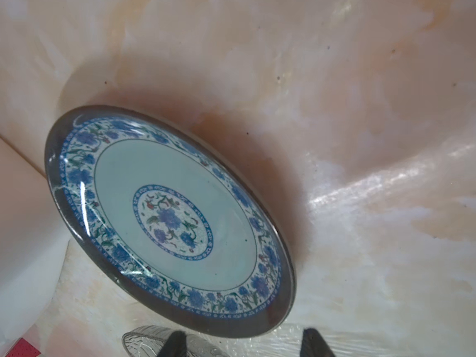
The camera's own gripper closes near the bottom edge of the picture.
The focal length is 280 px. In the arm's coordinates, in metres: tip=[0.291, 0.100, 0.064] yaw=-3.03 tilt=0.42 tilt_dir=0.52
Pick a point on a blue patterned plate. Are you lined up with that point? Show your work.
Blue patterned plate: at (162, 215)
Going straight down, the gripper lands at: (276, 257)
Gap right in the picture: about -0.070 m
Gap up in the picture: about -0.007 m (measured parallel to the ground, though from here the point appears above the landing spot)
Picture right, in the arm's axes = (cos(yaw), sin(yaw)) = (cos(-3.03), sin(-3.03)) = (-0.994, -0.111)
Picture up, in the arm's axes = (-sin(yaw), cos(yaw)) = (0.111, -0.994)
Move = gap right * picture right + gap up * picture up = -0.070 * (-0.994, -0.111) + (-0.007) * (0.111, -0.994) = (0.069, 0.015) m
Goal = tip + move = (0.291, 0.100) + (0.069, 0.015) = (0.360, 0.115) m
Distance to move = sqrt(0.069^2 + 0.015^2) = 0.071 m
Lined up (within 0.02 m)? 0.071 >= 0.02, so no
